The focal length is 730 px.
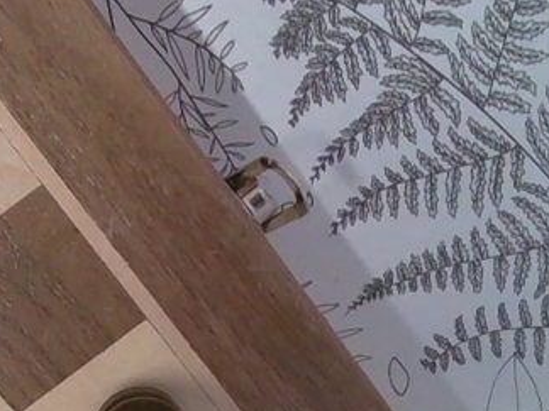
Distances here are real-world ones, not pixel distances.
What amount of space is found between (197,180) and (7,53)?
39 millimetres

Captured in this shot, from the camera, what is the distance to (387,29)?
0.529 ft

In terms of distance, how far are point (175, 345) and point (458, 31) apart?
91mm

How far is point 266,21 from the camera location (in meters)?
0.155

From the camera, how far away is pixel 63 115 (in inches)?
4.86

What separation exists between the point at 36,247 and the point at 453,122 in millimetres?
94

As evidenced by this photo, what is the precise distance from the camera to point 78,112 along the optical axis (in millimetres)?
124

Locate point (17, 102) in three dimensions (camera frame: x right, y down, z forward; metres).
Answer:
(-0.044, -0.018, 0.121)

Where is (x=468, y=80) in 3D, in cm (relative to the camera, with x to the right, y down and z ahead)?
(4.1, -2.7, 16.6)

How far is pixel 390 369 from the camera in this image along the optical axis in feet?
0.552

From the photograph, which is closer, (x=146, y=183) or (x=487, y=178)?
(x=146, y=183)

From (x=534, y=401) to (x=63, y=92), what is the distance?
0.129 m

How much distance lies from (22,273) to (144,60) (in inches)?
2.06

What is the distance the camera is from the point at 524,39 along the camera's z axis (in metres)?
0.169

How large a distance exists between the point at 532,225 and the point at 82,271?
0.338ft

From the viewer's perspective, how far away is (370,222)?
164 millimetres

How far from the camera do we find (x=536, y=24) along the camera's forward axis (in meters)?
0.169

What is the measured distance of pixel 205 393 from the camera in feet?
0.437

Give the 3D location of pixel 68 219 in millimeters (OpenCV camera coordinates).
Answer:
(-36, 2, 125)

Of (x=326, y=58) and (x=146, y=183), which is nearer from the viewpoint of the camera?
(x=146, y=183)
